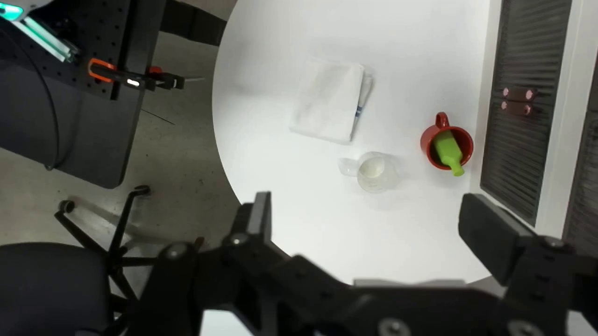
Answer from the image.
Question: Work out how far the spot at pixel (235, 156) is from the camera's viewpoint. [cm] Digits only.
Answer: 87.7

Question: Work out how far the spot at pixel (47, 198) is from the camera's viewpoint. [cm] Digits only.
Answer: 226.2

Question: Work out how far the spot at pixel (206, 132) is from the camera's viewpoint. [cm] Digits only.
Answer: 200.5

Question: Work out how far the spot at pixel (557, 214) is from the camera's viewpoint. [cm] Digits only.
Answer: 51.0

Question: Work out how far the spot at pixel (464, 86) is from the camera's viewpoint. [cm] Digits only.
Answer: 76.8

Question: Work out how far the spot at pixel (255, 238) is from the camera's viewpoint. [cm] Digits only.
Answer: 11.8

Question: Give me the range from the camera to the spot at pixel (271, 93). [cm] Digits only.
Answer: 82.2

